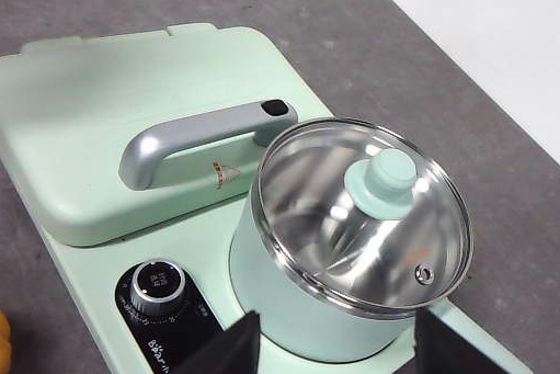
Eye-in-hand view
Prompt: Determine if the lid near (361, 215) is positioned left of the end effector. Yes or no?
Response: No.

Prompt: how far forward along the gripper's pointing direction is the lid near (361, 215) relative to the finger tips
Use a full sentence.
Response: The fingertips would draw even with the lid near (361, 215) after a forward move of 7.8 inches.

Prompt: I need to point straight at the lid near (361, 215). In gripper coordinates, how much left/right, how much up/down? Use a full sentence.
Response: Move the gripper 0.6 inches to the right and 2.0 inches down.

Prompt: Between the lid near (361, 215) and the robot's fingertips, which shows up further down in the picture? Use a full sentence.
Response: The robot's fingertips are further down in the picture.

